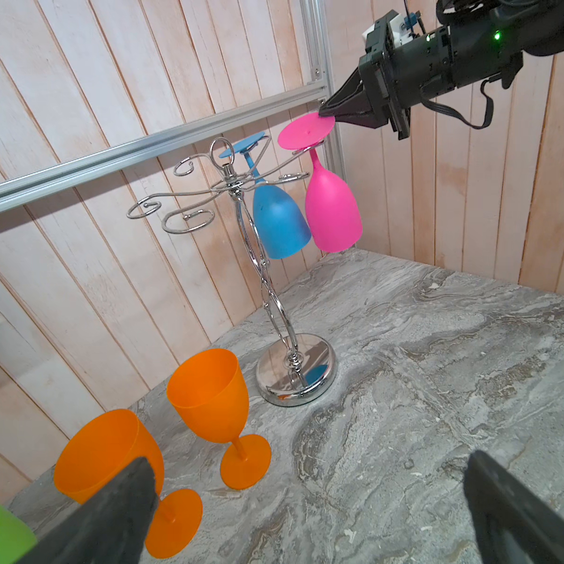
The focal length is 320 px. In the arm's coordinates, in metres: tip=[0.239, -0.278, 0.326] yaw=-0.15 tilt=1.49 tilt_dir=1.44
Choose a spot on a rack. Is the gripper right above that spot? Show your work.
Rack: at (296, 374)
Where the gripper would land: below the image
Error right in the image ≈ -0.082 m
Error up in the image ≈ 0.333 m
Image right, in the arm's axes = (cos(yaw), sin(yaw)) = (cos(-0.15), sin(-0.15)) = (0.989, -0.149)
Image up, in the arm's axes = (-sin(yaw), cos(yaw)) = (0.149, 0.989)
Move = error right * image right + error up * image up = -0.082 * (0.989, -0.149) + 0.333 * (0.149, 0.989) = (-0.031, 0.342) m
New position = tip + move = (0.239, -0.278) + (-0.031, 0.342) = (0.208, 0.064) m
Distance to move = sqrt((-0.031)^2 + 0.342^2) = 0.343 m
Lined up (within 0.02 m)? 0.343 >= 0.02, so no
